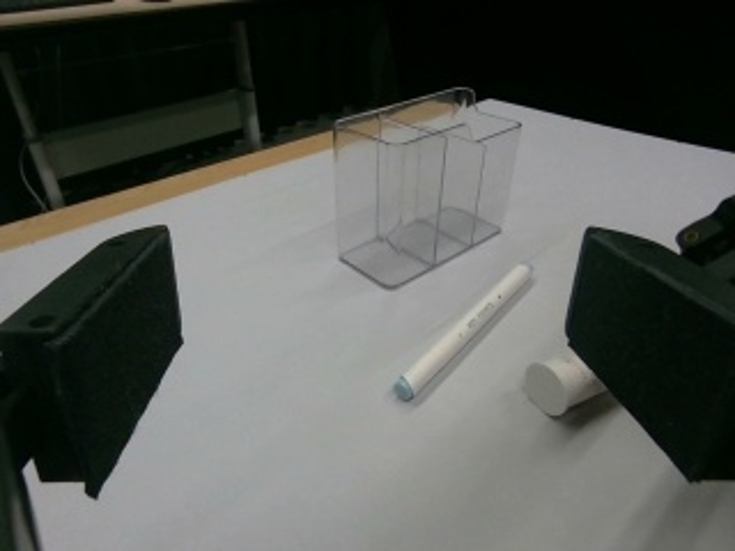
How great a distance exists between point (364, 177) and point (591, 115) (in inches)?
31.96

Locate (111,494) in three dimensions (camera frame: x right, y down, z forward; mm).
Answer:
(-114, 97, 214)

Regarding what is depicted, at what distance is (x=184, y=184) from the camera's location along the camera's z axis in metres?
0.534

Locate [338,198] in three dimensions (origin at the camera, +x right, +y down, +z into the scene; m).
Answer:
(-0.020, -0.053, 0.341)

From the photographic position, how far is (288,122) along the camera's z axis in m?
2.599

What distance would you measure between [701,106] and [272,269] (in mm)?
774

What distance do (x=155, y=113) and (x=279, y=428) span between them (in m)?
1.708

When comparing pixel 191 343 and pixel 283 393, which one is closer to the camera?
pixel 283 393

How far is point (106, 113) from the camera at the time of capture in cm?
180.2

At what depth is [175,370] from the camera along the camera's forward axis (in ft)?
0.912

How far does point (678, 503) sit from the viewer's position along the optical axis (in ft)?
0.702

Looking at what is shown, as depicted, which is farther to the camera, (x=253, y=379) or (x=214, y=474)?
(x=253, y=379)

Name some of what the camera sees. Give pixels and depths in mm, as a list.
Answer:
- white marker (465, 331): 289 mm

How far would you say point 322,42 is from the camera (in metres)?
2.528

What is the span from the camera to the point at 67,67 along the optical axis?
1.661 metres

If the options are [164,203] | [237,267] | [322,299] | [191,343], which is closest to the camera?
[191,343]

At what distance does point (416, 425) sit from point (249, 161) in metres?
0.436

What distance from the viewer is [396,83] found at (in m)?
1.540
